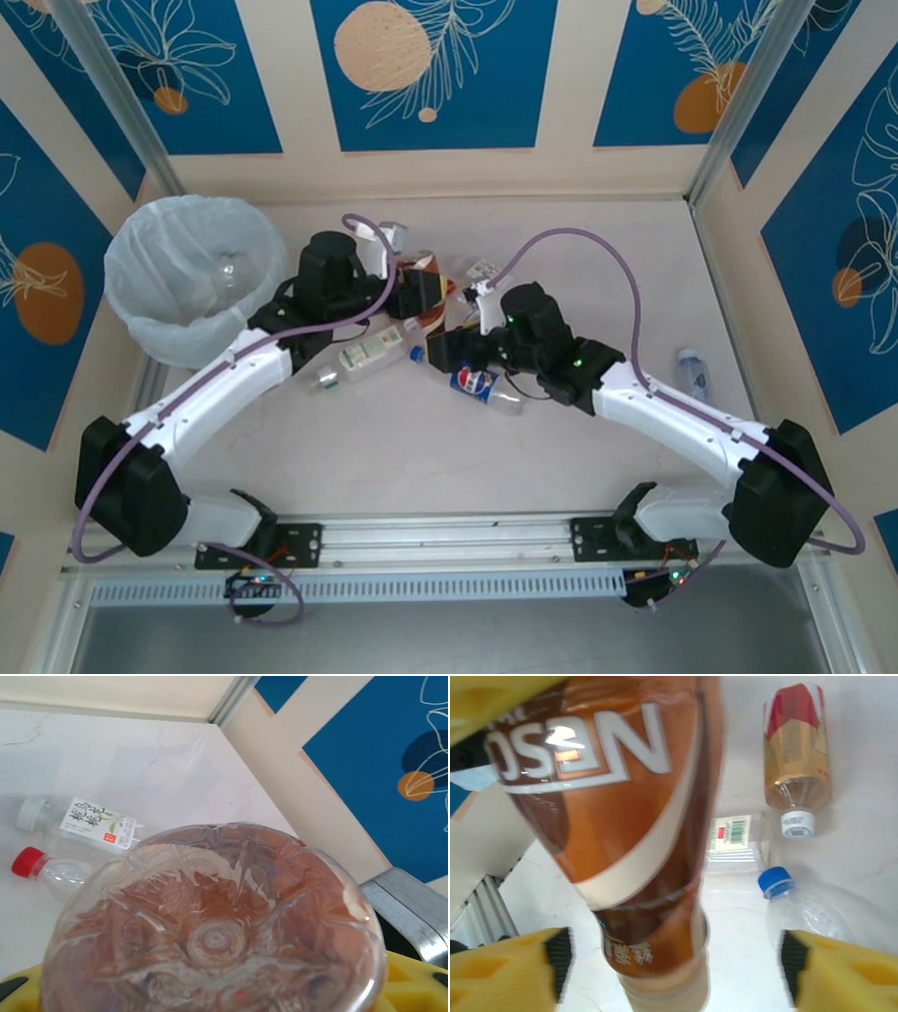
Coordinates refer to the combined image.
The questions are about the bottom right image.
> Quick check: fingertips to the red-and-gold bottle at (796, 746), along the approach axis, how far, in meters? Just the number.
0.226
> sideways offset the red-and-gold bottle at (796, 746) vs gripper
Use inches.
4.9 right
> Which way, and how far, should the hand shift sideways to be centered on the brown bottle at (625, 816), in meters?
0.011 left
